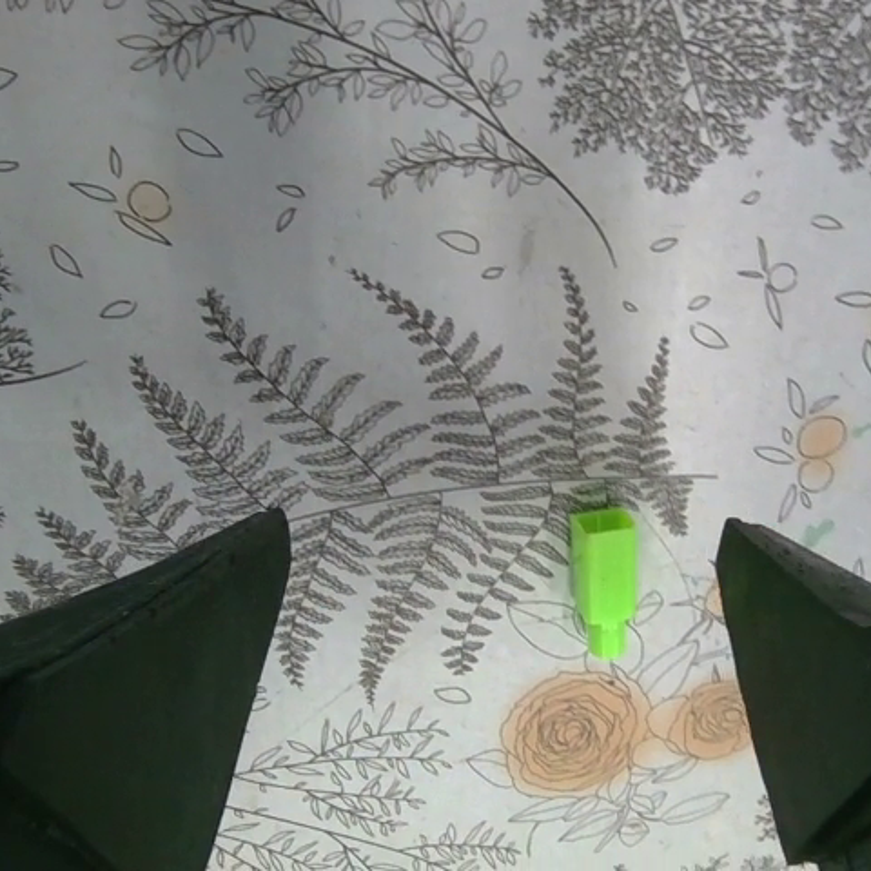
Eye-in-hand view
Q1. If the robot turned its wrist camera as little as possible so that the green cap seen at column 605, row 577 ended up dead centre, would it turn left or right?
A1. Right.

Q2. If this image were displayed mirrored, would the green cap seen at column 605, row 577 show up on the right or left half?
A2. Left.

